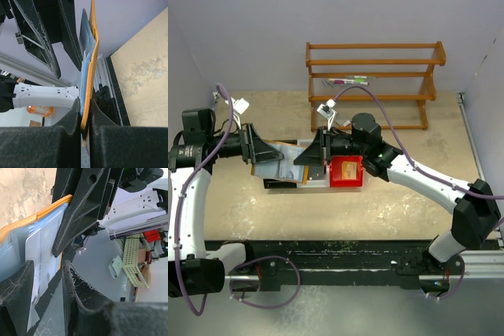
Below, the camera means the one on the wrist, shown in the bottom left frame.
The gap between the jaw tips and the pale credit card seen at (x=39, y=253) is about 15 millimeters.
